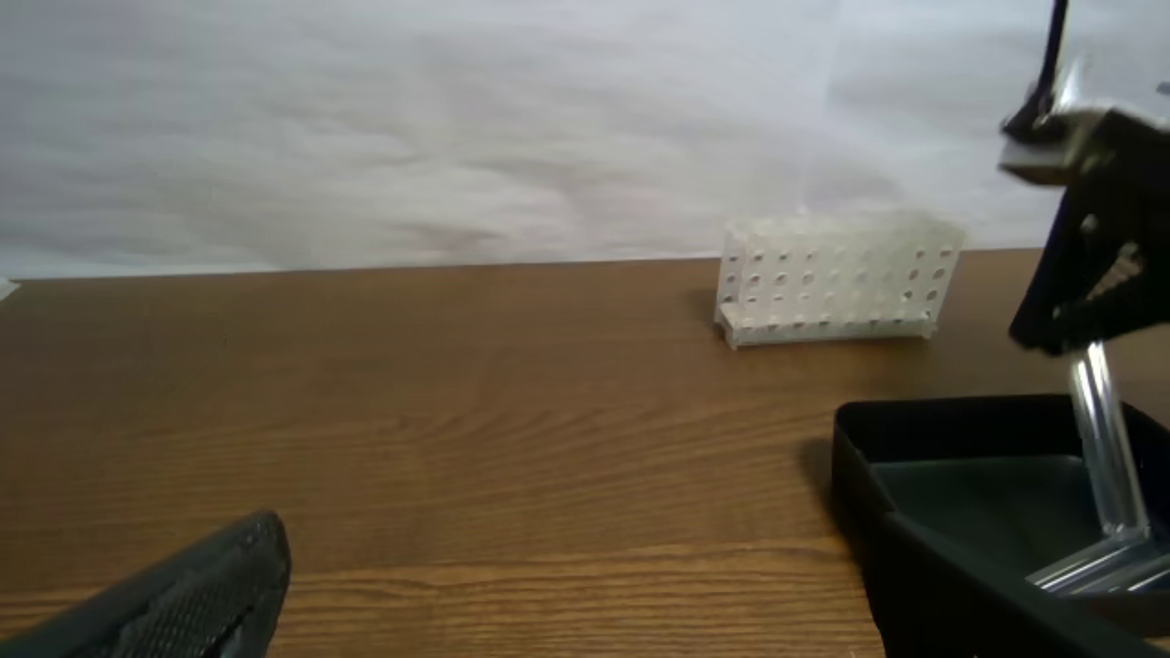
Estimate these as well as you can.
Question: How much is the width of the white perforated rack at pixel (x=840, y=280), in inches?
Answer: approximately 4.0 in

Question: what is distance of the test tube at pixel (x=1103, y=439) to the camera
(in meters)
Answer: approximately 0.269 m

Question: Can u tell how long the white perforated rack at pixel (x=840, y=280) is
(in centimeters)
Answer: approximately 18.3 cm

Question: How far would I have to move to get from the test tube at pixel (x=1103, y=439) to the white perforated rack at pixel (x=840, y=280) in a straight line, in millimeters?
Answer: approximately 218 mm

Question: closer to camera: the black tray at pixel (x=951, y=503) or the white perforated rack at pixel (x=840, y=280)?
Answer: the black tray

